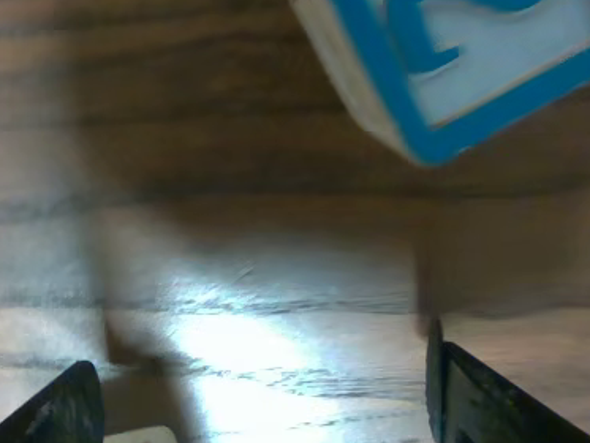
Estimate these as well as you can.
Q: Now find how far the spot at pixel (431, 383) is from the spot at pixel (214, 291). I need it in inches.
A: 1.8 in
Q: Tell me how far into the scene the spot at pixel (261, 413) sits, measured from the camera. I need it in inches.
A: 4.4 in
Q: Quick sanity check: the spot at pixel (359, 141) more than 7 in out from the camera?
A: No
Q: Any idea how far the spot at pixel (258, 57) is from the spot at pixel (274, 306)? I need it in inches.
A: 1.9 in
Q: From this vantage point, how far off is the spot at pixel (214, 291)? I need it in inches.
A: 4.0 in
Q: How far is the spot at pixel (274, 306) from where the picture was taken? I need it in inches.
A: 4.0 in
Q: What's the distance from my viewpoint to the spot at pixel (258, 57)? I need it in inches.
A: 3.4 in
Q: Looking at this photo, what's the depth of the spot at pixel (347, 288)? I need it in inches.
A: 4.1 in
